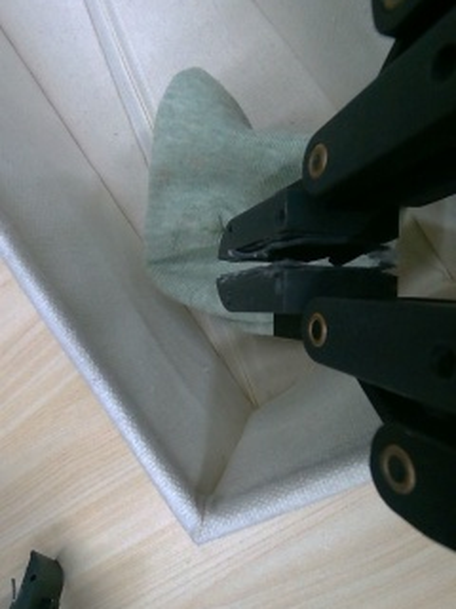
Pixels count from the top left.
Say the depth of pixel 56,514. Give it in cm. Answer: 20.9cm
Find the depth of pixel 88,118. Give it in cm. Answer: 18.8cm
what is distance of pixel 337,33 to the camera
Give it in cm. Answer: 16.5cm
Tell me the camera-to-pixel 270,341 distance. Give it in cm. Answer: 17.4cm
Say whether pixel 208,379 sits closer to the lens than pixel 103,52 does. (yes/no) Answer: yes
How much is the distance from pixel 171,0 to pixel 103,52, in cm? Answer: 3.7cm
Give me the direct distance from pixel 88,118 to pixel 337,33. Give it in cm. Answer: 11.3cm
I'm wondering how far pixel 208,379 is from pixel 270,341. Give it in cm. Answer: 3.9cm
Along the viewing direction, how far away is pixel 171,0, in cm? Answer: 17.9cm
